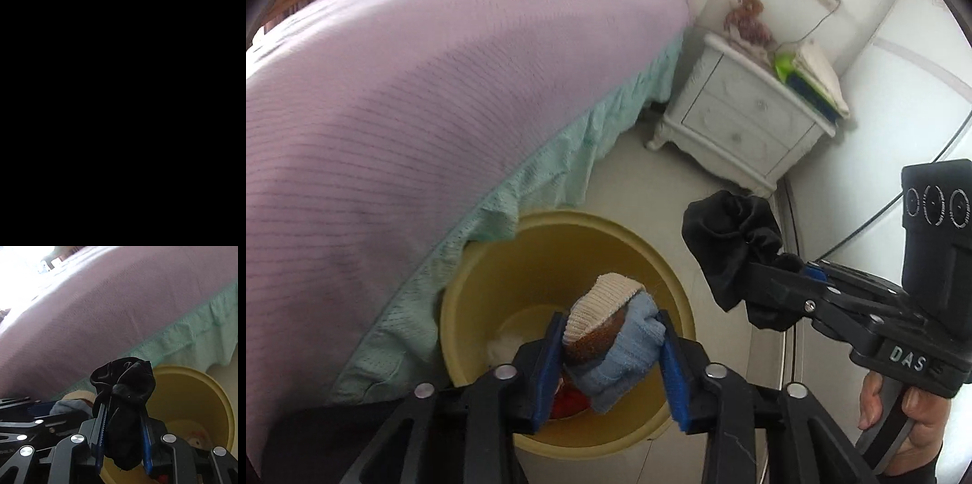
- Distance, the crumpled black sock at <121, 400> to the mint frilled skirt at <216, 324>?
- 36.7 centimetres
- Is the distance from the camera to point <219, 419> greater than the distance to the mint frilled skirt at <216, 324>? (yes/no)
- no
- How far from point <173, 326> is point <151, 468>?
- 30.8 centimetres
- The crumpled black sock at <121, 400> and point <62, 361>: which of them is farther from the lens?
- point <62, 361>
